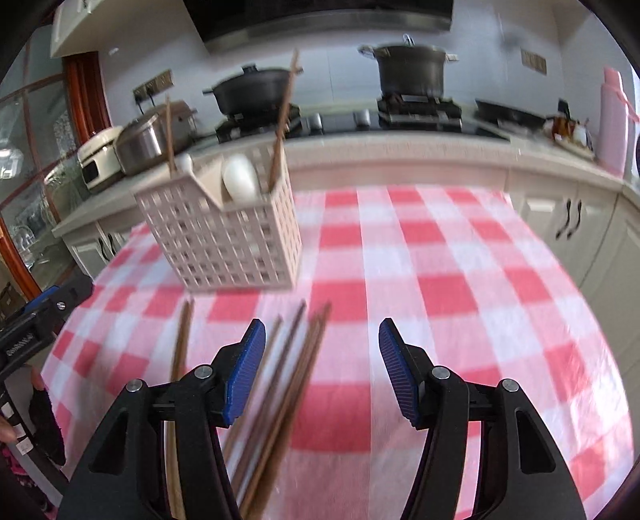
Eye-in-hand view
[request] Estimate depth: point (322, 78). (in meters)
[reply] 0.751
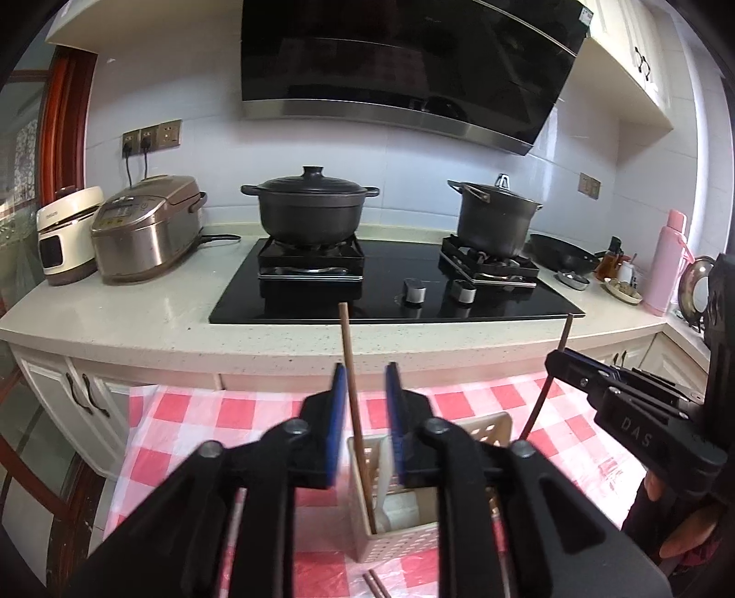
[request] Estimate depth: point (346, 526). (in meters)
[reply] 0.239
